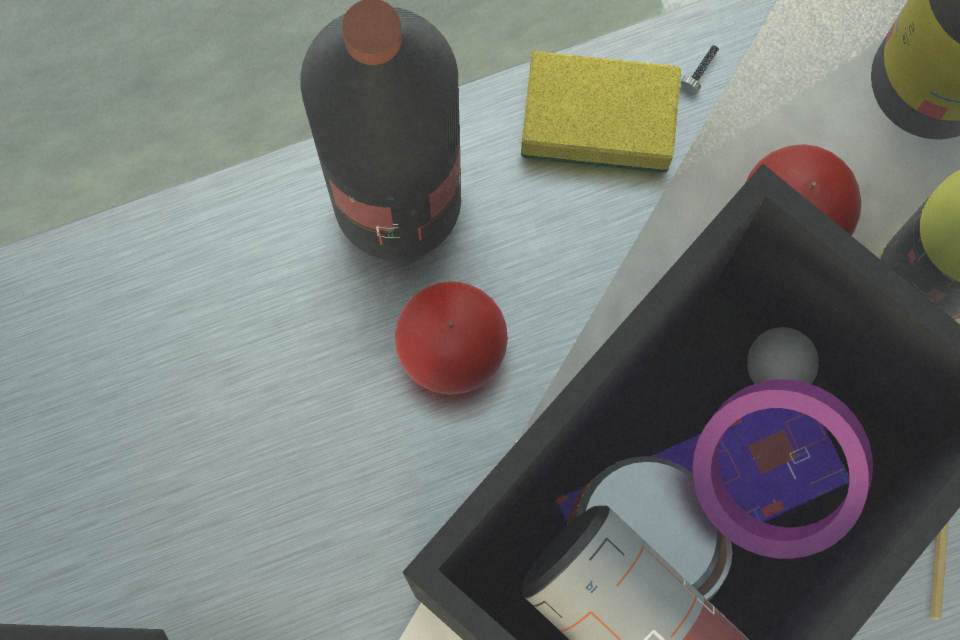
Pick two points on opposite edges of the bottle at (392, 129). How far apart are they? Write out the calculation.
Real span ≈ 8.7 cm
Edges: (312, 132), (459, 128)
Apparent span = √((459 - 312)² + (132 - 128)²) = 147 px
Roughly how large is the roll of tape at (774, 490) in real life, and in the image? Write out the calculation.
Real span ≈ 9.9 cm
Edges: (754, 552), (810, 384)
Apparent span = √((810 - 754)² + (552 - 384)²) = 177 px
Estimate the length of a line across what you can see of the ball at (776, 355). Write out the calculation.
Real span ≈ 4.1 cm
Edges: (748, 355), (817, 355)
Apparent span = 817 - 748 = 69 px
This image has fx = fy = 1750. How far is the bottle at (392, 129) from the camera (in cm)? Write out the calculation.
Depth = focal length · real span / apparent span = 1750 · 8.7 / 147 = 103.6 cm
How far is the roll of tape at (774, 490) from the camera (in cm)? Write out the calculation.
Depth = focal length · real span / apparent span = 1750 · 9.9 / 177 = 97.9 cm
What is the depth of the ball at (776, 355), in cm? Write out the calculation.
Depth = focal length · real span / apparent span = 1750 · 4.1 / 69 = 104.0 cm
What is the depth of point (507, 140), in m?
1.210
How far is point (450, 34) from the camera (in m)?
1.792
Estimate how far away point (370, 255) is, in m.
1.192
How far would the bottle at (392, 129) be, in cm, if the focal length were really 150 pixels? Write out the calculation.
Depth = focal length · real span / apparent span = 150 · 8.7 / 147 = 8.9 cm
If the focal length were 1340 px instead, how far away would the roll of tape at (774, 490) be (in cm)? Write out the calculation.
Depth = focal length · real span / apparent span = 1340 · 9.9 / 177 = 74.9 cm
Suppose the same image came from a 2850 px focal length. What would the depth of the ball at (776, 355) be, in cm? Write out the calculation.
Depth = focal length · real span / apparent span = 2850 · 4.1 / 69 = 169.3 cm
